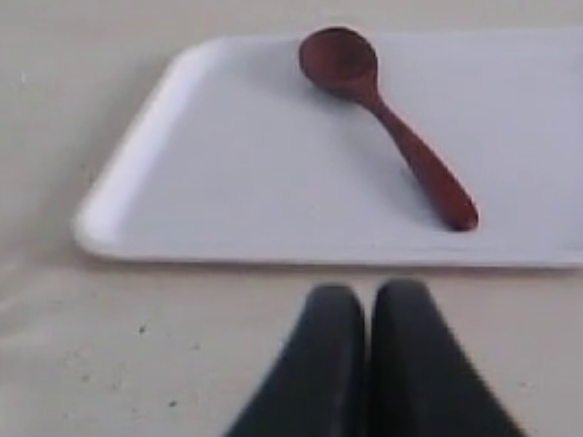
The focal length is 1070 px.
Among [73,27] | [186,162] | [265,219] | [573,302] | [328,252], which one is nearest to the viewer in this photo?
[573,302]

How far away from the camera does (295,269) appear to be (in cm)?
46.3

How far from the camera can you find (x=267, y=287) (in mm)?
457

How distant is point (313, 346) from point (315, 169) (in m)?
0.418

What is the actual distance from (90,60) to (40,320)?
22.7 cm

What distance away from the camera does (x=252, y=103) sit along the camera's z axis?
57.3cm

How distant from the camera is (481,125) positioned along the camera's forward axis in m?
0.525

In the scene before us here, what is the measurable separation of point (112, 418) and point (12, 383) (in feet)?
0.160

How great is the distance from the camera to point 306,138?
53.9 centimetres

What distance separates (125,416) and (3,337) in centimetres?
7.7

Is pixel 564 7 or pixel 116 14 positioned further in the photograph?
pixel 116 14

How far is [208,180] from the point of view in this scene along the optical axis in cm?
52.2

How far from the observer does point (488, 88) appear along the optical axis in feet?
1.816

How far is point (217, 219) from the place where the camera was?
0.498 m

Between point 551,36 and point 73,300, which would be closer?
point 73,300

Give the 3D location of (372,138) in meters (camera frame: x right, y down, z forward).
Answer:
(0.040, -0.039, 0.531)

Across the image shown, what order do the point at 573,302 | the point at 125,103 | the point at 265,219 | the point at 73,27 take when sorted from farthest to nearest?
the point at 73,27 → the point at 125,103 → the point at 265,219 → the point at 573,302

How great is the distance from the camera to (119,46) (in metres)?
0.653

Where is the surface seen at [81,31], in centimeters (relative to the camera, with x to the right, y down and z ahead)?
(-13.1, -11.7, 67.7)

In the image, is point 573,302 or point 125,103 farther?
point 125,103

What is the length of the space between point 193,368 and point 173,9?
12.65 inches

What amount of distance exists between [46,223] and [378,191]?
156mm

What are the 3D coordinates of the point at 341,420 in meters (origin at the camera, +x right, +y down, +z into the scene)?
(0.004, 0.016, 0.090)
